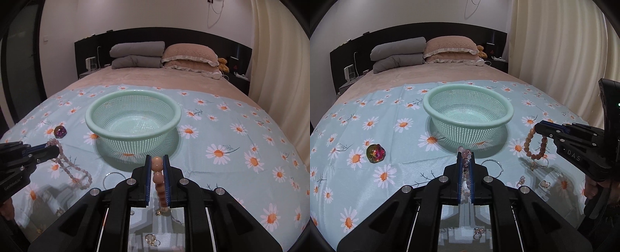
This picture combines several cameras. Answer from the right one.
the iridescent round ornament at 375,153 ↔ the daisy-print cloth at 391,108 distance ... 19.8 centimeters
the spot at 543,81 depth from viewpoint ... 109.3 centimeters
Distance (the spot at 377,135, the spot at 543,81) ... 151.8 centimeters
range to the iridescent round ornament at 375,153 ... 19.3 centimeters
the daisy-print cloth at 391,108 depth ... 34.3 centimeters
the spot at 506,158 depth ... 24.0 centimeters
the spot at 406,35-the spot at 377,135 closer to camera ... the spot at 377,135
